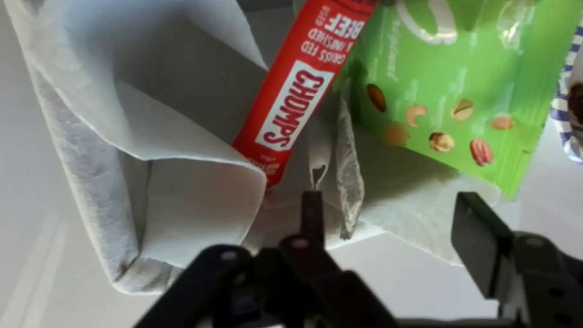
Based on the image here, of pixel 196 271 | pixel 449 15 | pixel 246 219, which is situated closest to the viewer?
pixel 196 271

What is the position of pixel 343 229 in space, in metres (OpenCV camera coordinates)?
(0.024, 0.030, 0.209)

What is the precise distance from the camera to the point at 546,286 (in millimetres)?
96

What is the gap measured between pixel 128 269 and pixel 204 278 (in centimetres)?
9.6

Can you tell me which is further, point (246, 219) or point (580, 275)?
point (246, 219)

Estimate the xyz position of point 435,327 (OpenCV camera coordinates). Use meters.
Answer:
(0.031, 0.035, 0.094)

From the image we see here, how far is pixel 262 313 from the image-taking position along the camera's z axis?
116mm

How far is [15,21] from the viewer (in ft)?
0.49

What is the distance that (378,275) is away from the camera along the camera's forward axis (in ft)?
1.17

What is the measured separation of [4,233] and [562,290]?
28.3 cm

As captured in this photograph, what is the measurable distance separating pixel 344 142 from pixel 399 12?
61 millimetres

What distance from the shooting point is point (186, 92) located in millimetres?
233

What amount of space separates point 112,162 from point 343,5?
0.11m

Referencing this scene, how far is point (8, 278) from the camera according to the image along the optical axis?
0.914ft

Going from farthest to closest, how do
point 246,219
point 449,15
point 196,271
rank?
point 246,219, point 449,15, point 196,271

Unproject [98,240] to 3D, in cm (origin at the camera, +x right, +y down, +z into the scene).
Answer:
(-7.7, 3.1, 18.2)

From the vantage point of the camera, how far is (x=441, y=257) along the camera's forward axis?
0.20 meters

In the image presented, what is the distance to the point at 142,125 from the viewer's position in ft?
0.60

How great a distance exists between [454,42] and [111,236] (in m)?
0.15

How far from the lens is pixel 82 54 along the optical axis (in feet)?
0.52

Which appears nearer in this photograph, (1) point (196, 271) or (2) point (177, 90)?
(1) point (196, 271)

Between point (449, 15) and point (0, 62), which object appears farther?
point (0, 62)

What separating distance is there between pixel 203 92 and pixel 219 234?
0.08 m
